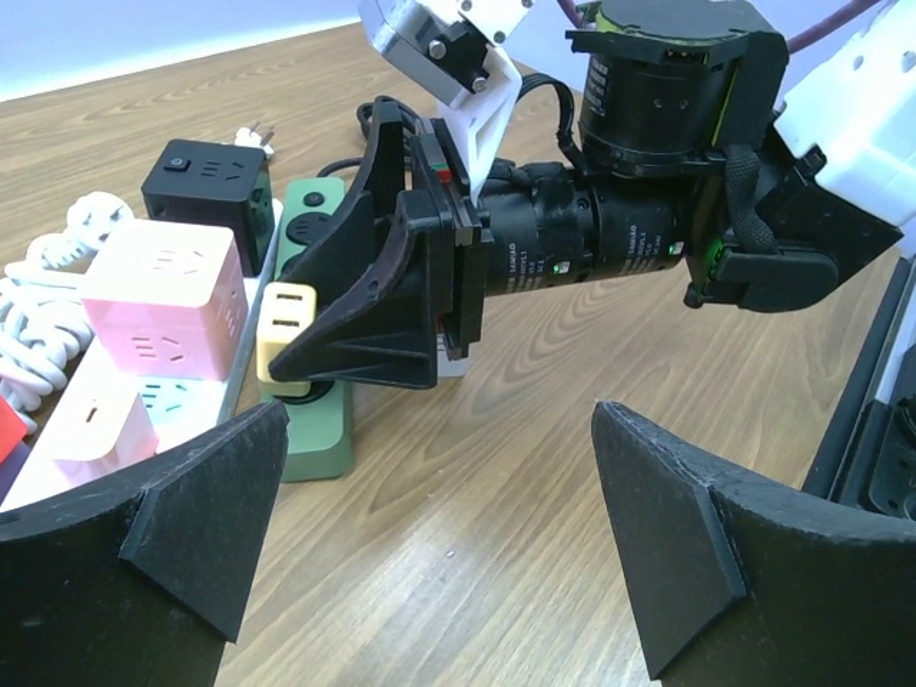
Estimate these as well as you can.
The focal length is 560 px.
1. To drag the yellow plug toward the centre of the photo, which way should it be pulled, right or left?
right
2. Sharing only one half of the picture, right or left, which half would mostly leave out the yellow plug?
right
3. If the robot must leave behind whichever item appears nearer the bottom of the photo, which of the black cube near x=215, y=185 or the yellow plug does it take?
the black cube
